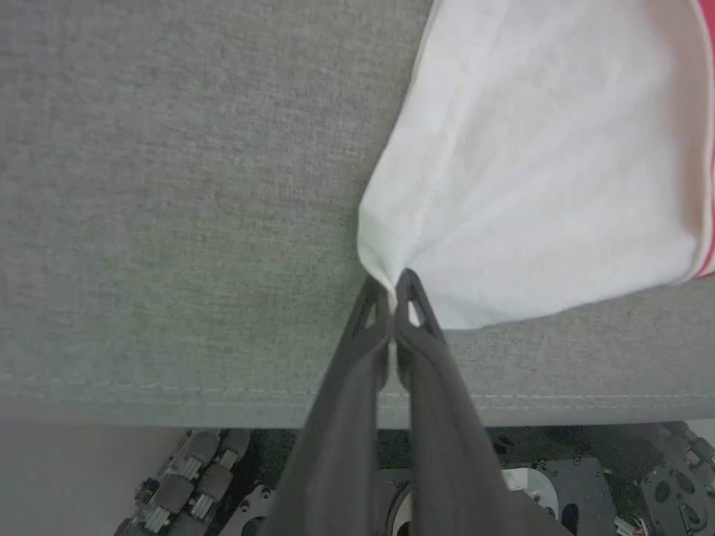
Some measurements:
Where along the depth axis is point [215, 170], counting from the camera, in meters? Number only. 0.101
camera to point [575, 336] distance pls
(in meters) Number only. 0.132
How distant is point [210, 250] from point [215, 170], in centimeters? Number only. 2.2
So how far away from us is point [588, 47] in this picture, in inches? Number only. 4.2
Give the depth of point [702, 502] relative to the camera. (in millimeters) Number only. 340
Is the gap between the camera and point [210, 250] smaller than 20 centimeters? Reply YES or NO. YES
